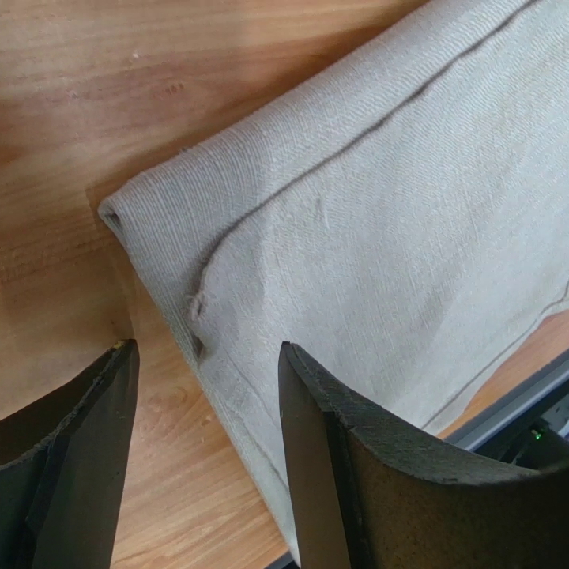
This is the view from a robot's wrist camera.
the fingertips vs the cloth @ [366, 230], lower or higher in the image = lower
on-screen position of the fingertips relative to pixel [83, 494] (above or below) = above
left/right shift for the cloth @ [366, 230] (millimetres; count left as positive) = -57
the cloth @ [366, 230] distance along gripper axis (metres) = 0.06
